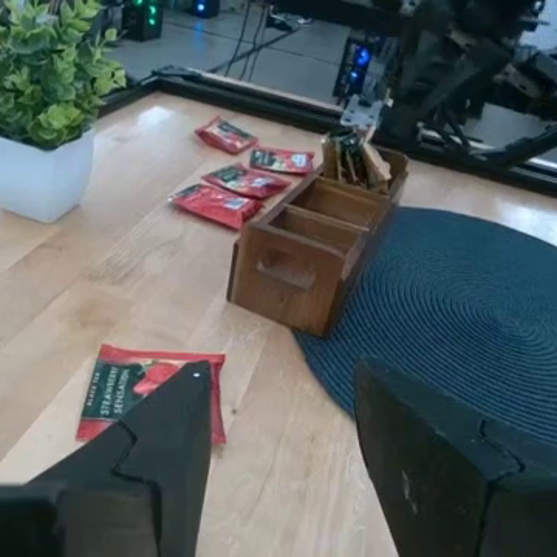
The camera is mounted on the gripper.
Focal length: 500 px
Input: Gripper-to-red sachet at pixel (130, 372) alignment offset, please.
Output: 71 mm left and 94 mm down
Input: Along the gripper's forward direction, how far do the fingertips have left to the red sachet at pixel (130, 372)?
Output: 161 mm
